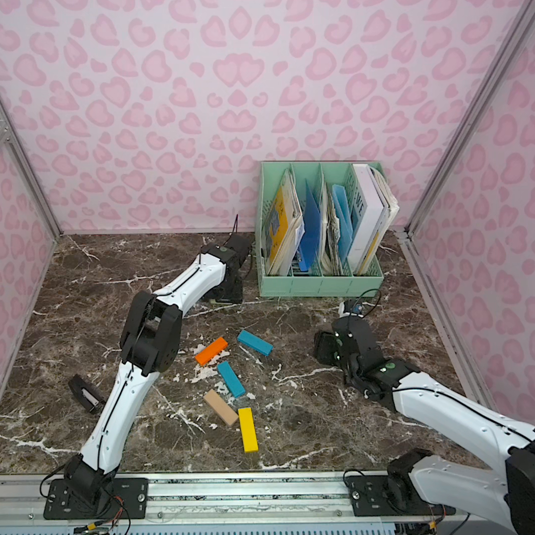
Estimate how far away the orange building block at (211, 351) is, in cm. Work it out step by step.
Endpoints: (197, 362), (225, 340)
Physical size ≈ 9.2 cm
Size in pixels = √((225 - 197)² + (362 - 340)²) = 36 px
Focal length ≈ 370 px
Distance from the camera = focal length · physical size / size in pixels = 370 · 9.2 / 36 = 94.6 cm
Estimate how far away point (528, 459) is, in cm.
42.0
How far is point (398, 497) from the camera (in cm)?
66.6
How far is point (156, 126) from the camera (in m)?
1.00
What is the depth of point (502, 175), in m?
0.90
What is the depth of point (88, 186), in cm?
114.0
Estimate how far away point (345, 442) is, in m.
0.82
